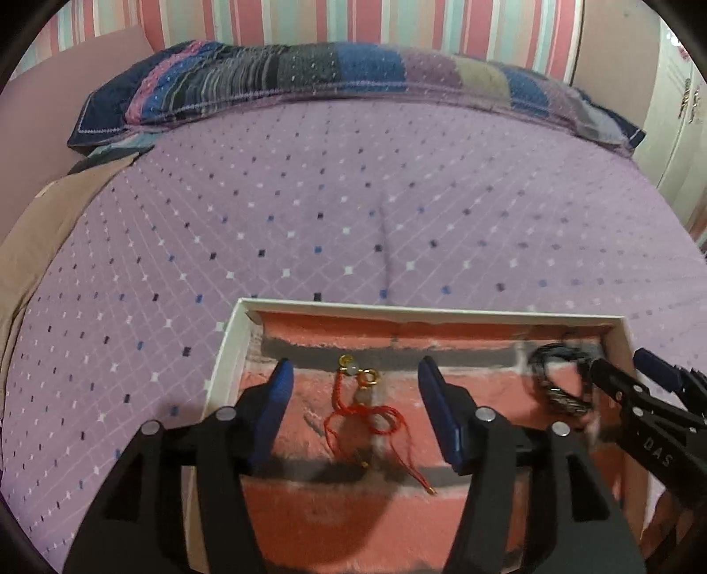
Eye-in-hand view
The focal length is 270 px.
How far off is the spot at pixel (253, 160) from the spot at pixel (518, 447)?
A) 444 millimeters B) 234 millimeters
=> A) 444 millimeters
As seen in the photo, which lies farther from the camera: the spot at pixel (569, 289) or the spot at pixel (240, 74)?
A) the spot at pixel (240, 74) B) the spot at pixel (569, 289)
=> A) the spot at pixel (240, 74)
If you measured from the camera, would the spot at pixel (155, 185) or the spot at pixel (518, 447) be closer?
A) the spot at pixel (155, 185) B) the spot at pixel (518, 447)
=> B) the spot at pixel (518, 447)
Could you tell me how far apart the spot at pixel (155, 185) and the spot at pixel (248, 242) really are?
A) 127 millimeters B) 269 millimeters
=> B) 269 millimeters
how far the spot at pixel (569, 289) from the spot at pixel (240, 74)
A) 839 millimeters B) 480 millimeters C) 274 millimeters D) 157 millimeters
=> A) 839 millimeters
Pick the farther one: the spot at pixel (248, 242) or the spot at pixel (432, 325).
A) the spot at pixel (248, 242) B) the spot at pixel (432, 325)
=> A) the spot at pixel (248, 242)
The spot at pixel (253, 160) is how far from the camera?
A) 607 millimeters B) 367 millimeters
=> B) 367 millimeters
